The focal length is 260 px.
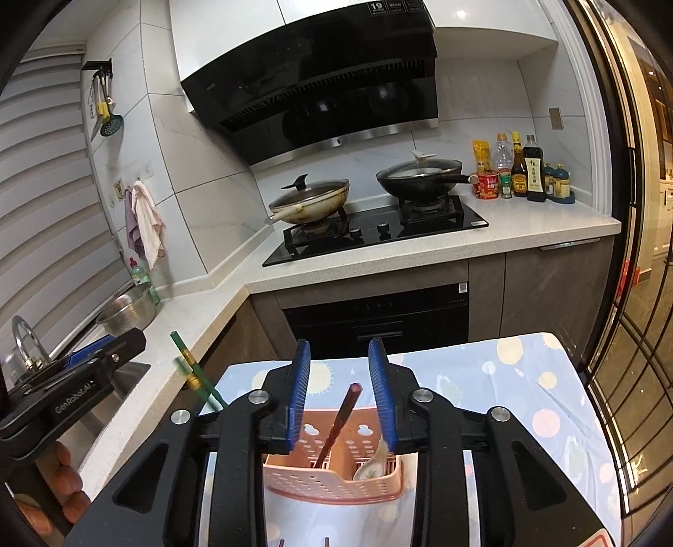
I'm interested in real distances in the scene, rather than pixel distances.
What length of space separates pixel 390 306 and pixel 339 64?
2.674 feet

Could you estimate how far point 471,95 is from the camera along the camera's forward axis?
0.838 metres

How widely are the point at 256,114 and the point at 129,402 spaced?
1041mm

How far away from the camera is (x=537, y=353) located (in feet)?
1.098

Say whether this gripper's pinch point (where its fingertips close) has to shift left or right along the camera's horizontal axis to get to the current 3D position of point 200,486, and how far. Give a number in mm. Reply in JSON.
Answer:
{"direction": "left", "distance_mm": 42}

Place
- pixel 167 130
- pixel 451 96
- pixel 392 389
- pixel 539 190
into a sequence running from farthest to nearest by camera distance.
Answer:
pixel 451 96 > pixel 539 190 > pixel 167 130 > pixel 392 389

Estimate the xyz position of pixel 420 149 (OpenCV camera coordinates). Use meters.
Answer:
(0.370, -0.599, 1.020)

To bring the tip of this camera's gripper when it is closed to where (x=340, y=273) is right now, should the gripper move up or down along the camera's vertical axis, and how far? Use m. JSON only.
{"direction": "up", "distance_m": 0.062}

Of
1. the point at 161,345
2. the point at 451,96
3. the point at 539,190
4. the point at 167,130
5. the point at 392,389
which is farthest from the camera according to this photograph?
the point at 451,96

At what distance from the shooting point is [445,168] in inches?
28.76

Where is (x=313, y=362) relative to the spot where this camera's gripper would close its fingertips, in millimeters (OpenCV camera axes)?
(-46, 107, 323)

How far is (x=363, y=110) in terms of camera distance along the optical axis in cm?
88.1

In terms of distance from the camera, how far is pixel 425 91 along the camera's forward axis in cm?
76.8

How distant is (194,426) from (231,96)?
1.024 metres

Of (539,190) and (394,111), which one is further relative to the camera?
(394,111)

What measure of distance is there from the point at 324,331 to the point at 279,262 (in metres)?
0.276

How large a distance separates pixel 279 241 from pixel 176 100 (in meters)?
0.757

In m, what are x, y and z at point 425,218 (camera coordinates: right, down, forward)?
(0.293, -0.217, 0.831)

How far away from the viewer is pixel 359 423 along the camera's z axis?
22.9cm

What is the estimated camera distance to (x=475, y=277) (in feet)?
2.218

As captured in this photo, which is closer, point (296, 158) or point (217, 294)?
point (217, 294)

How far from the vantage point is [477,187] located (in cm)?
92.5

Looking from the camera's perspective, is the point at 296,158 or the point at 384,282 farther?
the point at 296,158

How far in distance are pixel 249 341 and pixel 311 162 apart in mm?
840

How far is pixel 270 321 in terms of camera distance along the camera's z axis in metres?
0.870

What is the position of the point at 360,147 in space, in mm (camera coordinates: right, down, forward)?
(99, -607, 1063)

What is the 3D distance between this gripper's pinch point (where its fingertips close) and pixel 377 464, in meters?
0.206
